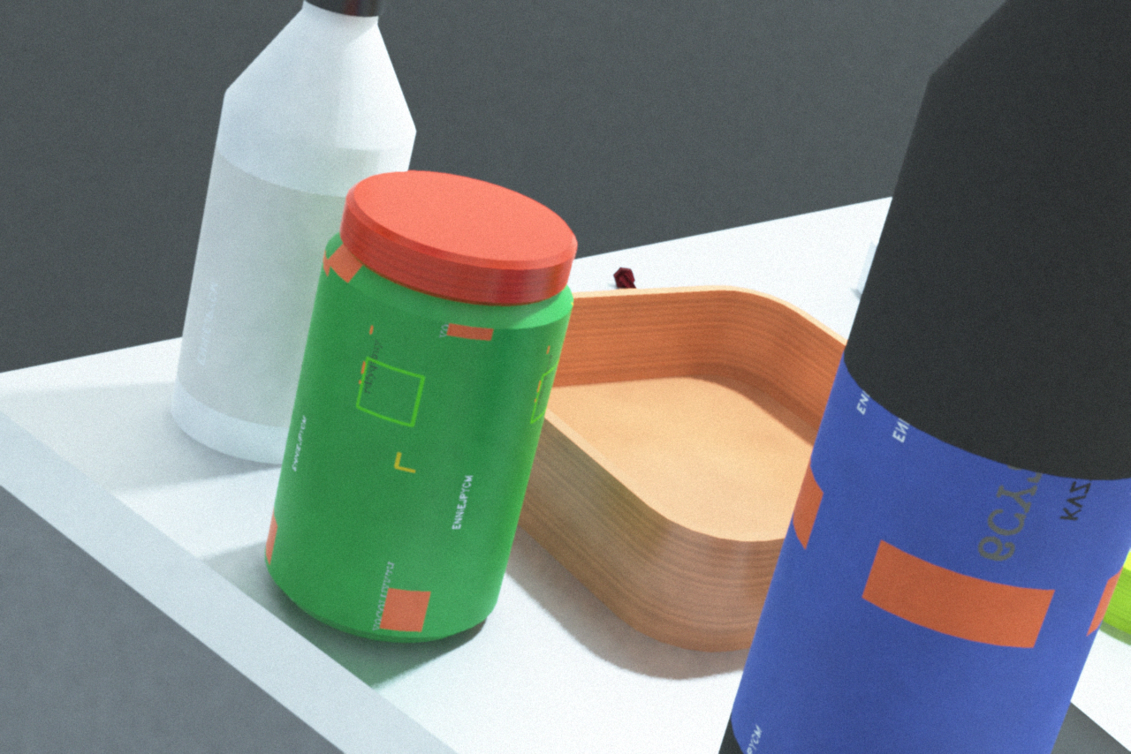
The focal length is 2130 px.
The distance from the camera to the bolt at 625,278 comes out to 100.0cm.
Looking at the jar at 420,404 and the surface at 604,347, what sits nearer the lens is the jar at 420,404.
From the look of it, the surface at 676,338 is 90.8cm from the camera.
